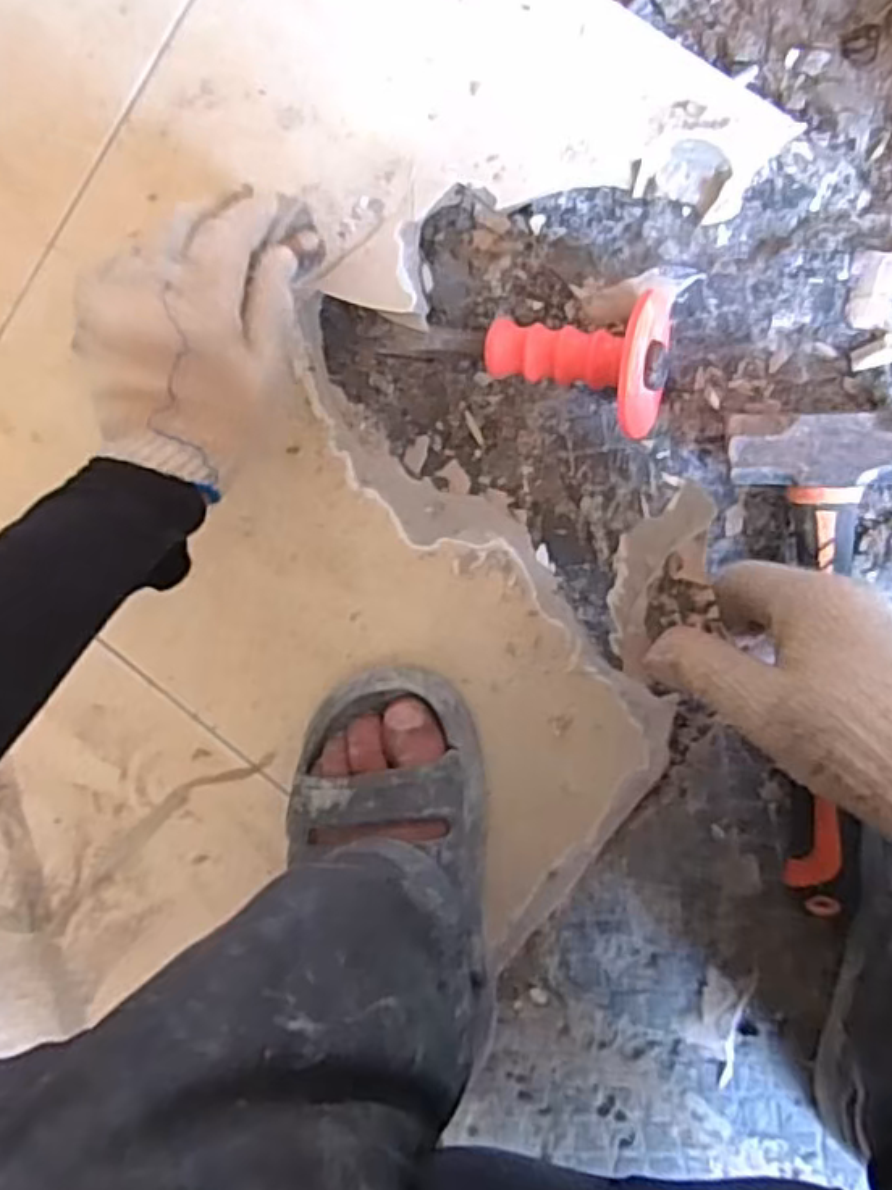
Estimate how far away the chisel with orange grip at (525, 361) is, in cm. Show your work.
Opposite edges: (384, 326), (658, 419)
Physical size ≈ 16.3 cm
Size in pixels = √((658 − 384)² + (419 − 326)²) = 289 px
Focal length ≈ 910 px
Depth = focal length × physical size / size in pixels = 910 × 16.3 / 289 = 51.3 cm
